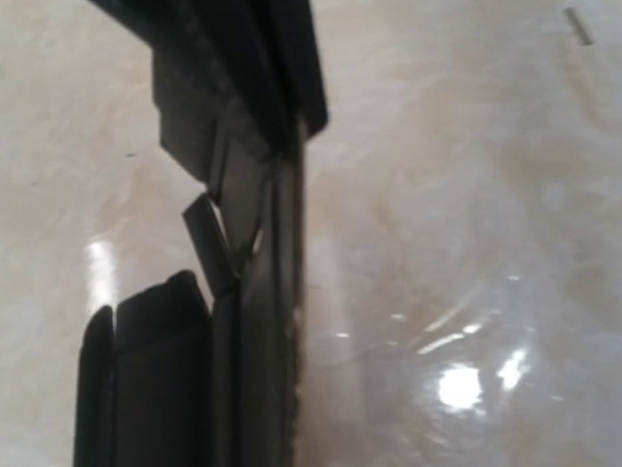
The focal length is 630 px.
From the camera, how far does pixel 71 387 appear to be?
28.6 centimetres

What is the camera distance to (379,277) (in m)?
0.293

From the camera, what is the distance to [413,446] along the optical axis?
25.6 cm

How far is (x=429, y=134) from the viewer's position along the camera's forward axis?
0.325 meters

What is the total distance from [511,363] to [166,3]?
0.215 meters

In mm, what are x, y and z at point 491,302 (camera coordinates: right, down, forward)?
(82, 32, 280)

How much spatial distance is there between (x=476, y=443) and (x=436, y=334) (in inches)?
2.00

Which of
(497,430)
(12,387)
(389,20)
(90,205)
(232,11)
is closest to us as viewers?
(232,11)

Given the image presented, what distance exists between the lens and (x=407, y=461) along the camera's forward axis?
254 mm

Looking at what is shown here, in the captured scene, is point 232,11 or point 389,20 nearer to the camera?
point 232,11

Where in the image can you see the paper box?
(264, 375)

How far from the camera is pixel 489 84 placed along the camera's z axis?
0.335 meters

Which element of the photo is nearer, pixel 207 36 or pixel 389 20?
pixel 207 36

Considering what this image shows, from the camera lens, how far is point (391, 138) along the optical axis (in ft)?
1.073

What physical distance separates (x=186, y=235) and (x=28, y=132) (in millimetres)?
136

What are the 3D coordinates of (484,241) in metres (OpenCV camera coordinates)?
(0.083, 0.004, 0.294)

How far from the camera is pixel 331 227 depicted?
307 mm

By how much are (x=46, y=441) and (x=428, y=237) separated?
0.681 feet
